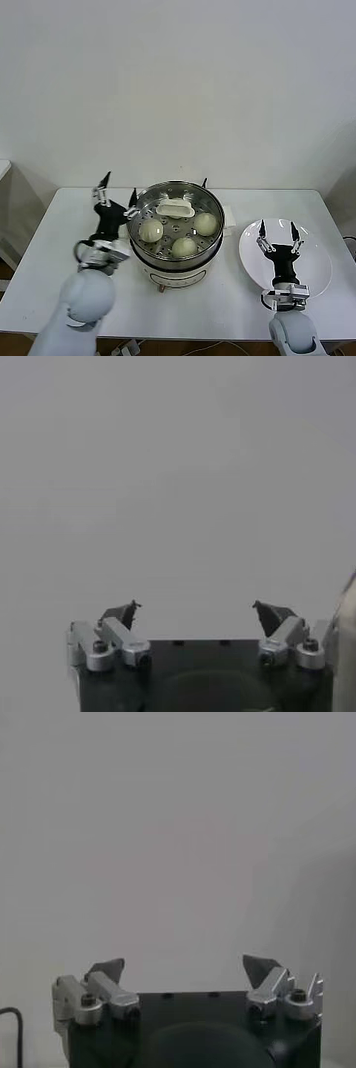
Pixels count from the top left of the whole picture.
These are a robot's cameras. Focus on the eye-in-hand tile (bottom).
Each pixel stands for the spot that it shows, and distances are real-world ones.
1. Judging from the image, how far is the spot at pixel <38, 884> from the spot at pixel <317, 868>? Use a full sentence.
Going straight from the spot at pixel <38, 884> to the spot at pixel <317, 868> covers 50.6 centimeters.
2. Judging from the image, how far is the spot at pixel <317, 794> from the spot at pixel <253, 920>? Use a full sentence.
Going straight from the spot at pixel <317, 794> to the spot at pixel <253, 920> covers 28.3 centimeters.
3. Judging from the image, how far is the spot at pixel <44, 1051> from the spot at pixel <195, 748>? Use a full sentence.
Going straight from the spot at pixel <44, 1051> to the spot at pixel <195, 748> covers 57.6 centimeters.
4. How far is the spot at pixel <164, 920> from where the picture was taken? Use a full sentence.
The spot at pixel <164, 920> lies at roughly 56.2 centimeters from the camera.
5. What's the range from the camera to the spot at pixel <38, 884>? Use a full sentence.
Looking through the camera, the spot at pixel <38, 884> is about 53.2 centimeters away.
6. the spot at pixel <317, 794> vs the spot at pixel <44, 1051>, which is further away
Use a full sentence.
Of the spot at pixel <317, 794> and the spot at pixel <44, 1051>, the one farther from the camera is the spot at pixel <317, 794>.
